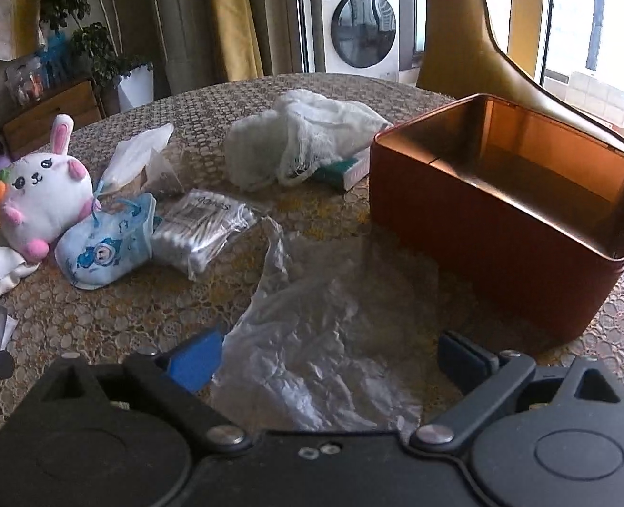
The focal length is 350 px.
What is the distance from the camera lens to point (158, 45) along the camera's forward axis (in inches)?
58.54

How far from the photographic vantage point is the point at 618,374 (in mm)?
142

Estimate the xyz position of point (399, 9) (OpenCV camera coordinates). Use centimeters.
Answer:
(50.9, -148.8, 174.2)

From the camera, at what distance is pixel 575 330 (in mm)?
160

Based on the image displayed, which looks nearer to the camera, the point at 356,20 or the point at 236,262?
the point at 236,262

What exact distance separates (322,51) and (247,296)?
1.722 meters

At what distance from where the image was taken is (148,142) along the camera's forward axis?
0.382m

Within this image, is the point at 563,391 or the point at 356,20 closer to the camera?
the point at 563,391

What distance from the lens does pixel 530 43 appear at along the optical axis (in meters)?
0.671

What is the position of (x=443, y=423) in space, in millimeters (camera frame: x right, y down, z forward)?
(25, 33, 59)

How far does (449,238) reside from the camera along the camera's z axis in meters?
0.208

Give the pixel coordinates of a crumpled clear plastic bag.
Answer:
(320, 330)

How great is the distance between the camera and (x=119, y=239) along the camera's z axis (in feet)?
0.884

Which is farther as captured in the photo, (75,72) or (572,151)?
(75,72)

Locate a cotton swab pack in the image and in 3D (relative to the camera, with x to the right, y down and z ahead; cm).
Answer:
[201,230], at (-7.7, -1.6, 24.0)

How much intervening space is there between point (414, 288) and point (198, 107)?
0.472 m

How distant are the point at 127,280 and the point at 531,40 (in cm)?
99.7

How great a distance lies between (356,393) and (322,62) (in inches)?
70.96

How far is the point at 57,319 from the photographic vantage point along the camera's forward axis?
8.55 inches

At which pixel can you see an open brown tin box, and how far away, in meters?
(506,230), 0.171 meters
